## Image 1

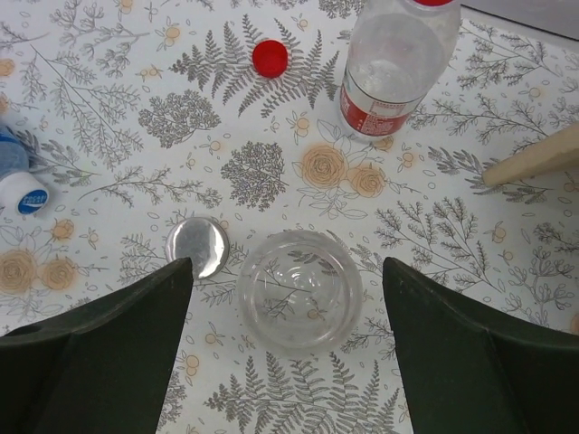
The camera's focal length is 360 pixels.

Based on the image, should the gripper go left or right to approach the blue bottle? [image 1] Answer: left
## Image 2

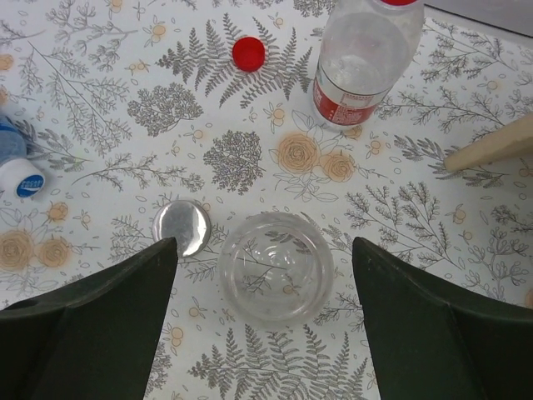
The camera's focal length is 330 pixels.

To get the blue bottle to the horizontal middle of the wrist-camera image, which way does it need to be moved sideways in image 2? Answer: right
